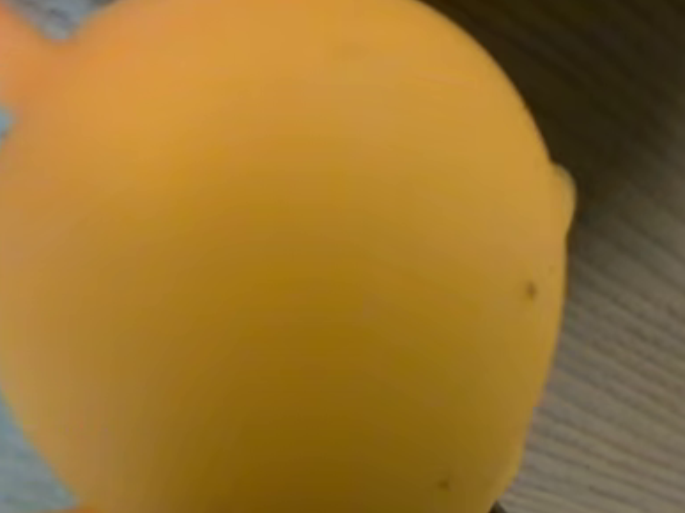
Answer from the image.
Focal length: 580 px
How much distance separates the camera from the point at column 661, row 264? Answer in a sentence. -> The point at column 661, row 264 lies at roughly 0.098 m from the camera.
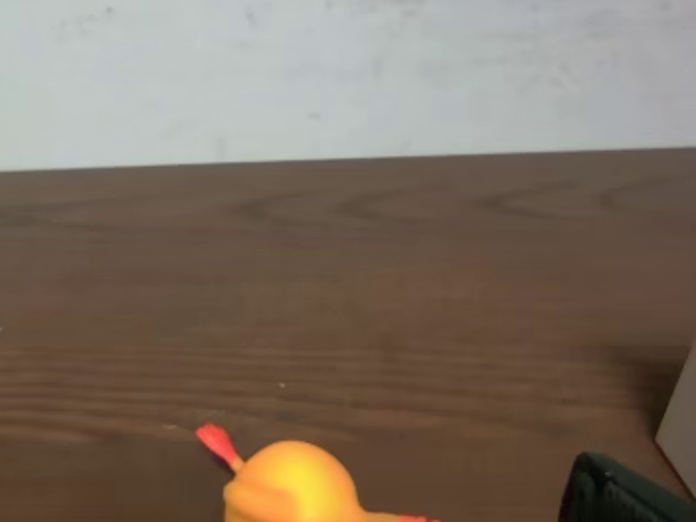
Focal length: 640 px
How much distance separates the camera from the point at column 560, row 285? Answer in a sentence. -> The point at column 560, row 285 lies at roughly 0.444 m from the camera.
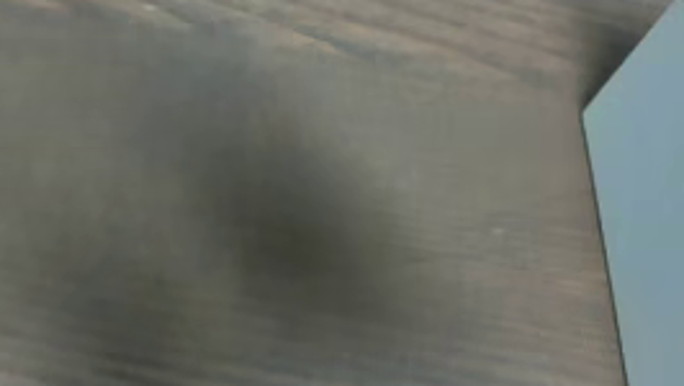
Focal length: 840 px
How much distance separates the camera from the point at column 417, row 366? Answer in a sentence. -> The point at column 417, row 366 lies at roughly 0.342 m from the camera.
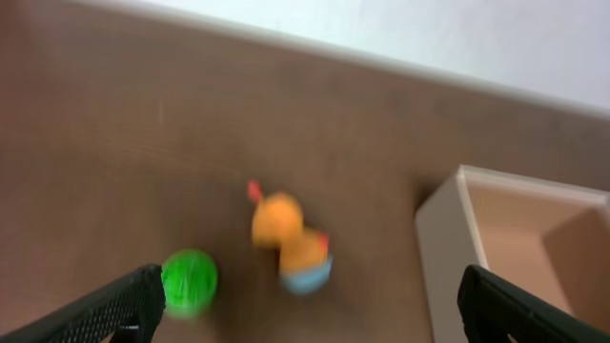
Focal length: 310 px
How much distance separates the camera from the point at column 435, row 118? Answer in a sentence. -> The point at column 435, row 118 lies at roughly 0.534 m from the camera.
